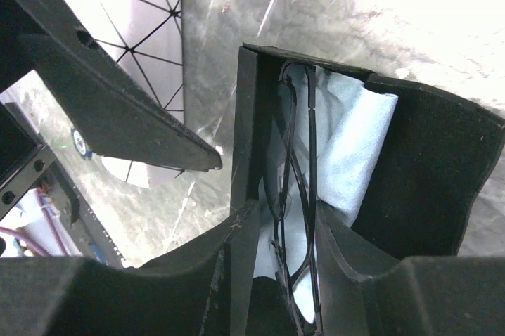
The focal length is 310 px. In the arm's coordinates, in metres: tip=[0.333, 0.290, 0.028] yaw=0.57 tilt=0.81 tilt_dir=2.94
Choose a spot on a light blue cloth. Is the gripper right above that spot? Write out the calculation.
Light blue cloth: pixel (354, 110)
Going straight down, the gripper lands at: (286, 204)
Error right in the image ~ 0.032 m
Error up in the image ~ 0.048 m
Image right, in the arm's axes = (cos(yaw), sin(yaw)) = (cos(0.57), sin(0.57)) = (0.842, 0.540)
Image up, in the arm's axes = (-sin(yaw), cos(yaw)) = (-0.540, 0.842)
Move = error right * image right + error up * image up = 0.032 * (0.842, 0.540) + 0.048 * (-0.540, 0.842) = (0.001, 0.058) m
Target = tip + move = (0.333, 0.290) + (0.001, 0.058) = (0.334, 0.348) m
Distance to move = sqrt(0.001**2 + 0.058**2) = 0.058 m
Lined up (within 0.02 m)? 0.058 >= 0.02, so no
